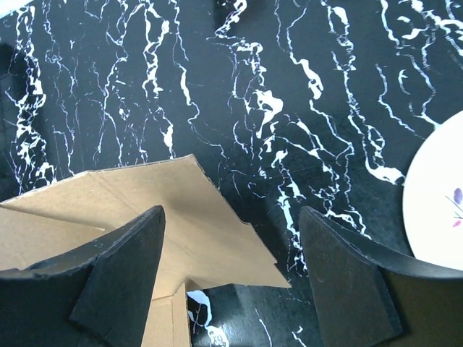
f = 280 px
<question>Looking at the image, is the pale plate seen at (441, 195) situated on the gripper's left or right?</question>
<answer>right</answer>
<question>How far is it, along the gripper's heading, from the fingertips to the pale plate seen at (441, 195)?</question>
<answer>~6.0 cm</answer>
